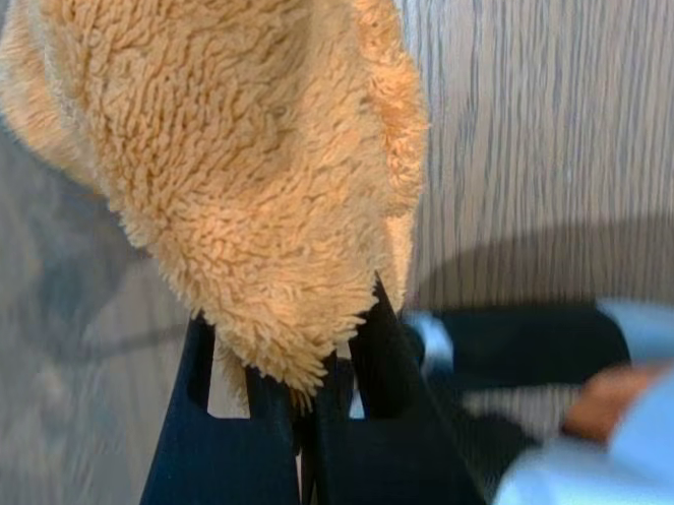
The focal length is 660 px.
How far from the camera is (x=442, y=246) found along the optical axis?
0.302 meters

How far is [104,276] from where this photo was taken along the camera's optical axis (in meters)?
0.259

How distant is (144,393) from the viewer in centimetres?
28.3

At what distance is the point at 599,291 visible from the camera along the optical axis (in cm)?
33.2

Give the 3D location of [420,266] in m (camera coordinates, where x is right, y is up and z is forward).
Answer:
(0.035, -0.006, 0.303)

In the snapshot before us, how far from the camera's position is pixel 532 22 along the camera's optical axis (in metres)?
0.282

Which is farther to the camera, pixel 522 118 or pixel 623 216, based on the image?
pixel 623 216

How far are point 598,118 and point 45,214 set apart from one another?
0.785 feet

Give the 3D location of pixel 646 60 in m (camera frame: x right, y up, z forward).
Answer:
(0.130, 0.083, 0.304)

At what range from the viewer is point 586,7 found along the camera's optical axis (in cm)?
28.8

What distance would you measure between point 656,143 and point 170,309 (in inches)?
9.01

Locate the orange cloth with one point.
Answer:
(224, 122)

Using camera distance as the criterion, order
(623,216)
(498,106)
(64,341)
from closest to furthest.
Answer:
(64,341), (498,106), (623,216)

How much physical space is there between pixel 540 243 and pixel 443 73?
0.301 feet

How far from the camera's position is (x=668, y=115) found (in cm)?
31.5

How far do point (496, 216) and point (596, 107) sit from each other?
0.206ft

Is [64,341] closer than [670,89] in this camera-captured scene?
Yes

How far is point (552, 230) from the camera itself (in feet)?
1.035
